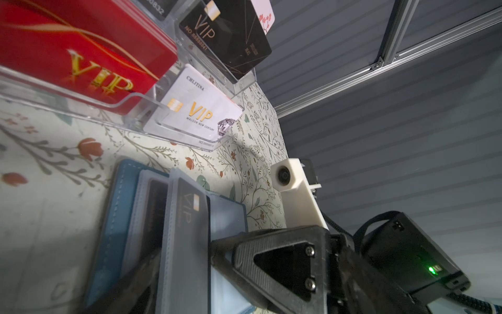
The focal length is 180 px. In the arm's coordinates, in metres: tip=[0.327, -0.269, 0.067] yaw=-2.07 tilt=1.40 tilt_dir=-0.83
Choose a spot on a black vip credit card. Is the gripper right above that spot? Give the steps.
Black vip credit card: at (190, 279)
Spot straight below the gripper: (189, 269)
Offset right in the picture: about 0.005 m
Offset up in the picture: about -0.004 m
Picture right, in the arm's axes = (cos(yaw), sin(yaw)) = (cos(-2.07), sin(-2.07)) = (-0.479, -0.878)
Picture up, in the arm's axes = (-sin(yaw), cos(yaw)) = (0.878, -0.479)
Move = offset right * picture right + offset up * picture up = 0.005 * (-0.479, -0.878) + (-0.004) * (0.878, -0.479) = (-0.006, -0.002) m
Target = tip + move = (0.327, -0.269) + (-0.006, -0.002) = (0.321, -0.271) m
Distance to move = sqrt((-0.006)^2 + (-0.002)^2) = 0.006 m
Lined up (within 0.02 m)? 0.006 < 0.02, so yes
